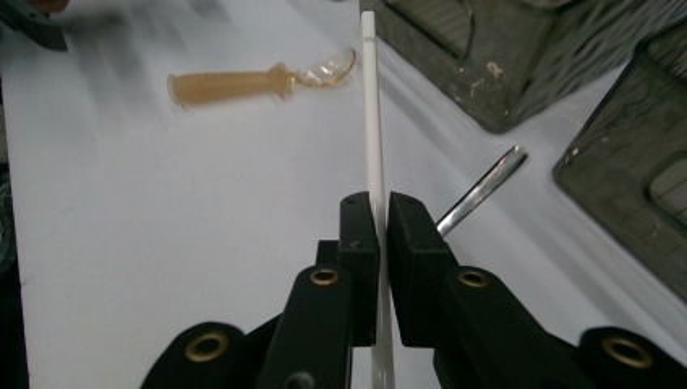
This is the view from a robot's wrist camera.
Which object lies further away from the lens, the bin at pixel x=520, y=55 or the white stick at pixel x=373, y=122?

The bin

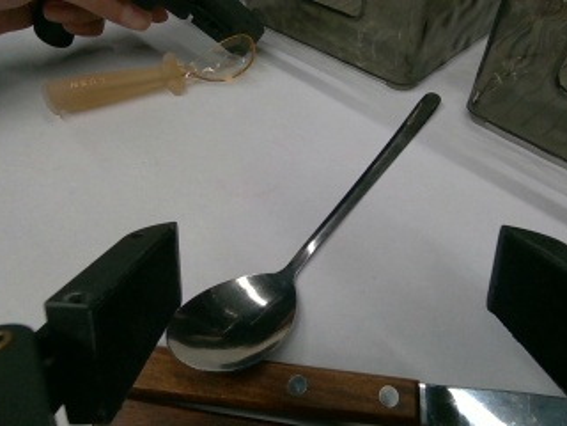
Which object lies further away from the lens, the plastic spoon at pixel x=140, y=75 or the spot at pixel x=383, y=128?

The plastic spoon at pixel x=140, y=75

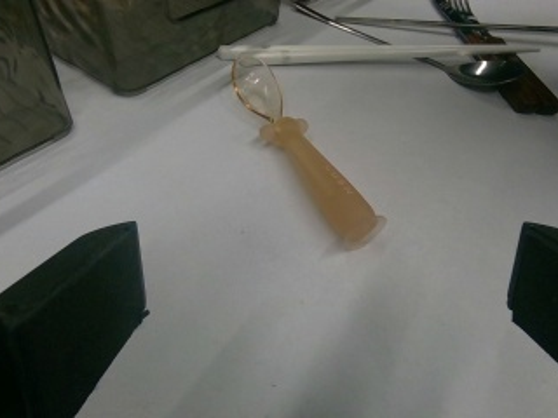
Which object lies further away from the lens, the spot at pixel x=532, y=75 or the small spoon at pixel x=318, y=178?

The spot at pixel x=532, y=75

